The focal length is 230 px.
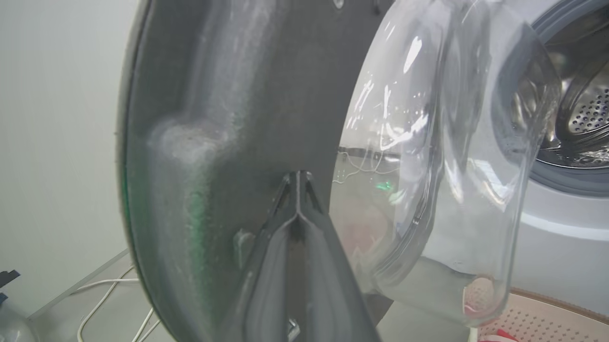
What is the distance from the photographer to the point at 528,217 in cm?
44.2

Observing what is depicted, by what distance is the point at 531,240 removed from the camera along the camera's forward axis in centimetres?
44.8

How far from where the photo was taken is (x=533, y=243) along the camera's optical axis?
44.8 centimetres

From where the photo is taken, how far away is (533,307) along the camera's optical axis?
40.4cm

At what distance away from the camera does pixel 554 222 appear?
1.388 feet

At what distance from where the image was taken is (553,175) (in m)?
0.404

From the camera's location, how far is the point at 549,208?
0.420m

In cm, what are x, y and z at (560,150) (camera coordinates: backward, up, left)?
(-39.7, 2.5, -46.6)

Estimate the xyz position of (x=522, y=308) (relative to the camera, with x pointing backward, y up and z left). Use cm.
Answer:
(-41.7, -27.4, -41.7)

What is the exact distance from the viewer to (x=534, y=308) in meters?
0.405
